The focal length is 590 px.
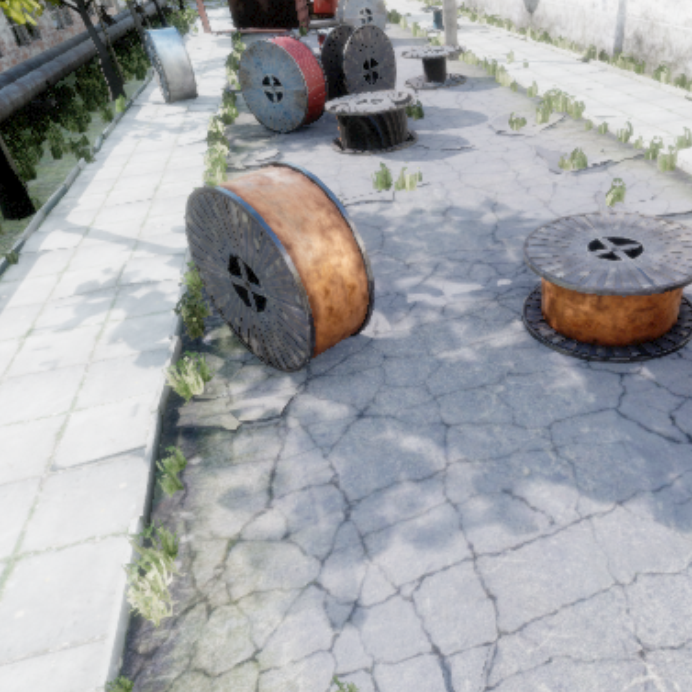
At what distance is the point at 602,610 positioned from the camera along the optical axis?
380cm

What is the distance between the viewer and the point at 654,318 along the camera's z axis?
603 cm

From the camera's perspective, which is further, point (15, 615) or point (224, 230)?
point (224, 230)

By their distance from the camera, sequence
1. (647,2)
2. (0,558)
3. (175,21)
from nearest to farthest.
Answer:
(0,558), (647,2), (175,21)

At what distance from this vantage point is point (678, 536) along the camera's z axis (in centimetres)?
415

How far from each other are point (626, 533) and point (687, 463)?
3.35 ft

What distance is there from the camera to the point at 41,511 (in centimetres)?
575

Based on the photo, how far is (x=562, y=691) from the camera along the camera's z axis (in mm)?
3425

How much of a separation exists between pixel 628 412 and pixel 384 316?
3358 millimetres

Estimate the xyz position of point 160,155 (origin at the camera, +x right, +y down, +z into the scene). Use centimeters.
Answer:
(-438, -463, 1584)

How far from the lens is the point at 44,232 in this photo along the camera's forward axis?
11986mm

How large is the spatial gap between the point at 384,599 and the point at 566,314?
3810 millimetres

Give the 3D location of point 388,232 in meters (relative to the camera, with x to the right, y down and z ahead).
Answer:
(0.77, -1.86, 9.94)

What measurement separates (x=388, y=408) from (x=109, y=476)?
276cm

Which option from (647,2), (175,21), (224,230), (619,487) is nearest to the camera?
(619,487)

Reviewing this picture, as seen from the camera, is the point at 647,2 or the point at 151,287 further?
the point at 647,2

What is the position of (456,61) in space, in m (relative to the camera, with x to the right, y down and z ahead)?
(4.22, -10.42, 22.18)

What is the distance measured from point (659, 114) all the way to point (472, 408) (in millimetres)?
11712

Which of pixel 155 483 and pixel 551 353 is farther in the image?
pixel 551 353

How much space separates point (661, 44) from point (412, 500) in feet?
56.6

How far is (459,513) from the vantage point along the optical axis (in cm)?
478

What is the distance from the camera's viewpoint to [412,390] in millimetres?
6299

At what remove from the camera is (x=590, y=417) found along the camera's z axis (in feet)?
17.9
